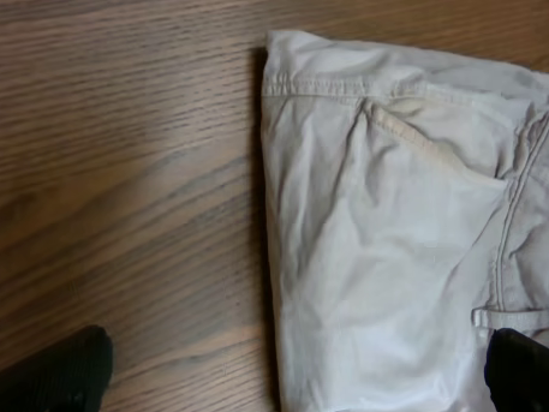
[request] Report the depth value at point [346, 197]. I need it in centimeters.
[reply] 22.1 centimeters
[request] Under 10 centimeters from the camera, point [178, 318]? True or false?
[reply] false
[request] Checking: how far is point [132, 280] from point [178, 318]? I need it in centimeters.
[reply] 3.8 centimeters
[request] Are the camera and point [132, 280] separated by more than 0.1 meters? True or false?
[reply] true
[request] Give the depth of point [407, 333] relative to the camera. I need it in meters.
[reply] 0.247 meters
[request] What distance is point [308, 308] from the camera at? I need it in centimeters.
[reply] 22.8 centimeters
